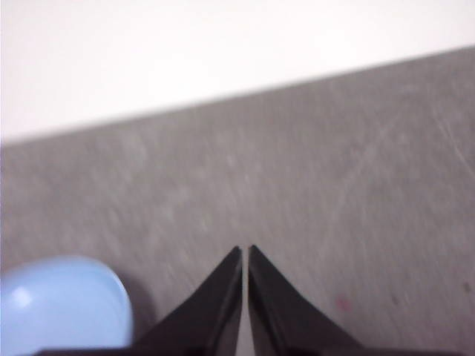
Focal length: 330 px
how much do we translate the arm in the plane perpendicular to the gripper's axis to target the blue plate at pixel (63, 303)
left 16.2 centimeters and down 14.3 centimeters
Find the distance between the blue plate at pixel (63, 303) and the camera.
about 30.2 centimeters
